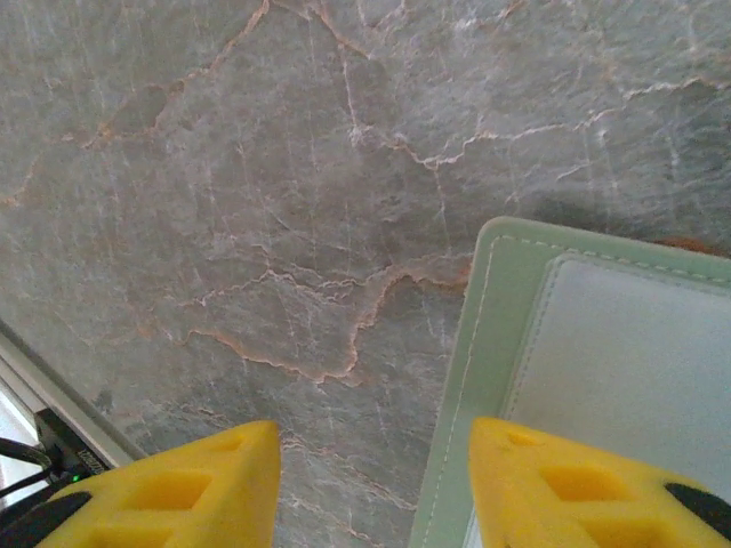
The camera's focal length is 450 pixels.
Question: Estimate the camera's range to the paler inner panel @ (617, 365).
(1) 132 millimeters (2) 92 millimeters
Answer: 2

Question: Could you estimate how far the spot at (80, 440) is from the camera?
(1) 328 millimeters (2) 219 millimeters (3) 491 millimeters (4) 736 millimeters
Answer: 1

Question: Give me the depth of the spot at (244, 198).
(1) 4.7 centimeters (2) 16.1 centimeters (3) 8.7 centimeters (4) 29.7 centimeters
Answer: 2

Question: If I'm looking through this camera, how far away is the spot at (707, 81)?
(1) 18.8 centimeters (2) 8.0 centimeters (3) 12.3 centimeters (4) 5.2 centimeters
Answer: 2

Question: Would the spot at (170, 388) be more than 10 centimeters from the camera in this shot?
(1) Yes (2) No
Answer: 1

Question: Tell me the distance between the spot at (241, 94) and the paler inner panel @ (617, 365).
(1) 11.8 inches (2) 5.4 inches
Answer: 2

